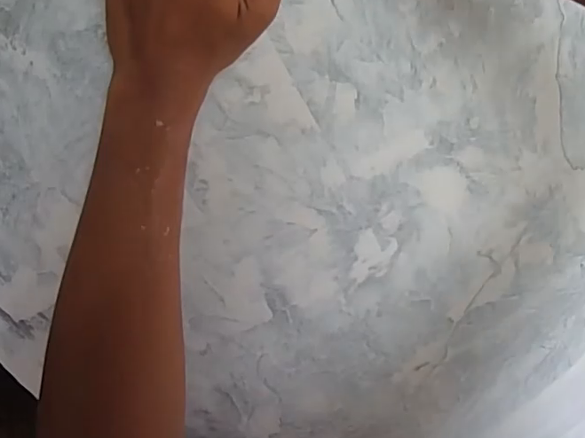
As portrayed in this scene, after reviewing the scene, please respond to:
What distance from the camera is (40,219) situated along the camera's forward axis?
0.326m

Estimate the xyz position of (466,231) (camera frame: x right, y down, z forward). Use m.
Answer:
(0.141, 0.011, 0.429)

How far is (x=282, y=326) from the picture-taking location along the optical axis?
41.2cm

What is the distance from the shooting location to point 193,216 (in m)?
0.358

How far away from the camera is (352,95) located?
1.181 ft

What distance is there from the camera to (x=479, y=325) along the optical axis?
0.476 metres

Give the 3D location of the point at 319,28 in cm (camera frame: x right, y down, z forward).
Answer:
(1.5, -12.1, 33.4)

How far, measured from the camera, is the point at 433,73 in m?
0.370

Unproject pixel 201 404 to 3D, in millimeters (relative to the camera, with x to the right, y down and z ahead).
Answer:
(-76, 150, 420)

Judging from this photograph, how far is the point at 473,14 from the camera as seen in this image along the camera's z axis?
0.359 meters

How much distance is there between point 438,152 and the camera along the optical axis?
396mm

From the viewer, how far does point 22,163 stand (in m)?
0.310
